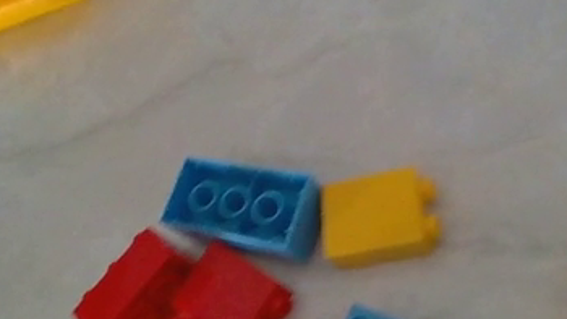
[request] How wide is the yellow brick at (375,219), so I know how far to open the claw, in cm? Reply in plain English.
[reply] Something like 3.9 cm.
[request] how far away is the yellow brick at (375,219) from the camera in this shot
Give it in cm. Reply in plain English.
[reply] Looks like 24.0 cm.
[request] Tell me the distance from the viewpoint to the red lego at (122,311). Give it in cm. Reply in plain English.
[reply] It's 25.1 cm away.
